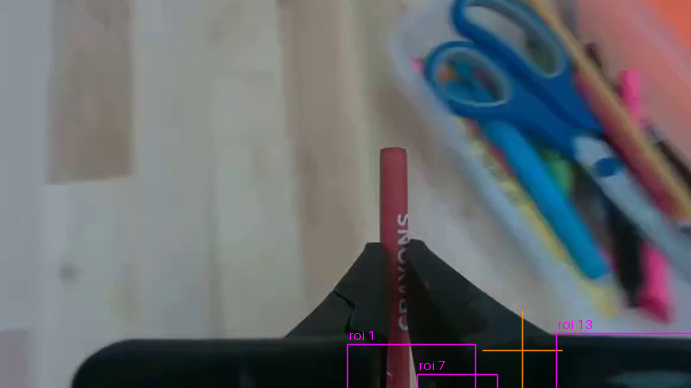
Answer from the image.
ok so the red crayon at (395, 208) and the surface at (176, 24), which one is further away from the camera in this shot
the surface at (176, 24)
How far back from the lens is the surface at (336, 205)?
approx. 21.5 centimetres
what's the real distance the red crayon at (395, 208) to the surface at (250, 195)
approx. 12.8 centimetres
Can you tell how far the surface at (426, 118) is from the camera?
approx. 22.7 centimetres
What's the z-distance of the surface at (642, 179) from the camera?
approx. 19.6 centimetres
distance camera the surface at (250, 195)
approx. 21.5 centimetres
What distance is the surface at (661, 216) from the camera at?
approx. 19.4 centimetres
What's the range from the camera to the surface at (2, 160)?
approx. 21.6 centimetres
